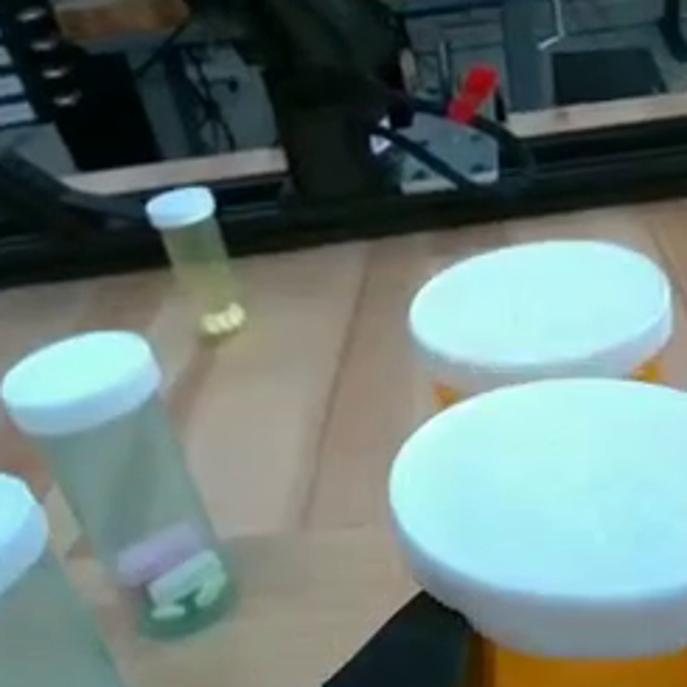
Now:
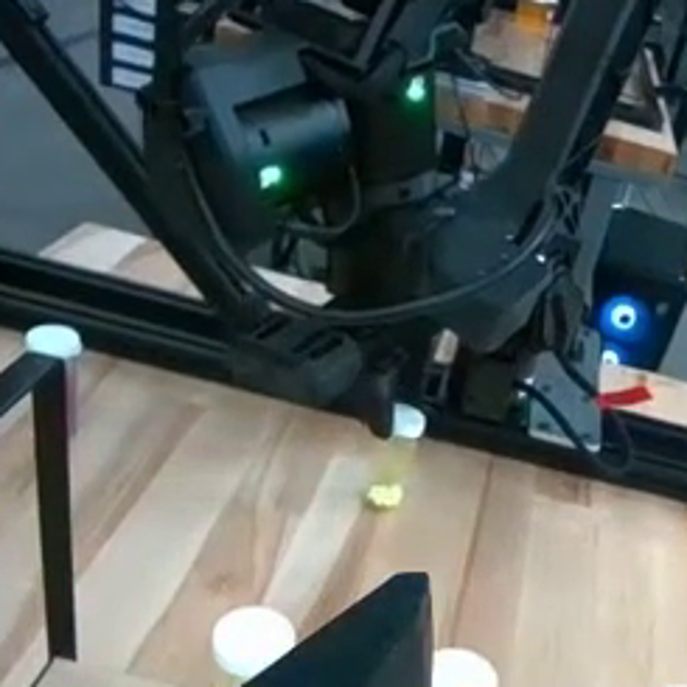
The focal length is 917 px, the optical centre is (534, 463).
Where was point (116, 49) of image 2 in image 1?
out of view
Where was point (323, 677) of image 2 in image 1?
on the gripper
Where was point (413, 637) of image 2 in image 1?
on the gripper
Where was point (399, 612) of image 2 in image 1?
on the gripper
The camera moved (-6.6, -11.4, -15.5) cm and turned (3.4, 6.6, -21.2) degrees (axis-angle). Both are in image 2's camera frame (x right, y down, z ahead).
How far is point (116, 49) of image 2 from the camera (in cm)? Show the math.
In image 1: out of view, so can't triangulate
Depth ≈ 153.6 cm
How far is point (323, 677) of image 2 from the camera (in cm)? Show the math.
In image 1: it moves with the camera, so can't triangulate
Depth ≈ 7.7 cm
